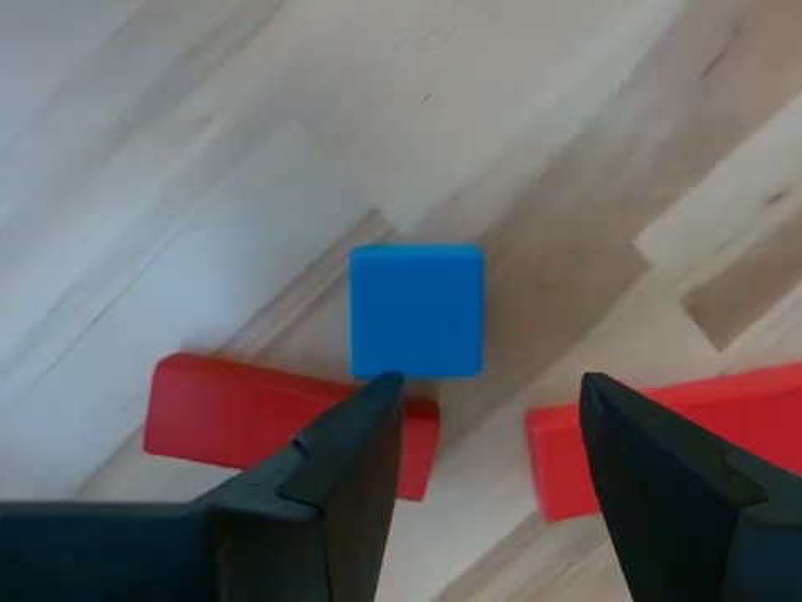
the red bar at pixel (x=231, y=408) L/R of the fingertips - Left
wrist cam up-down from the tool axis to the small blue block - Up 1.7 centimeters
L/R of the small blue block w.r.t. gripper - Left
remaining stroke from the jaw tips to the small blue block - 2.6 centimeters
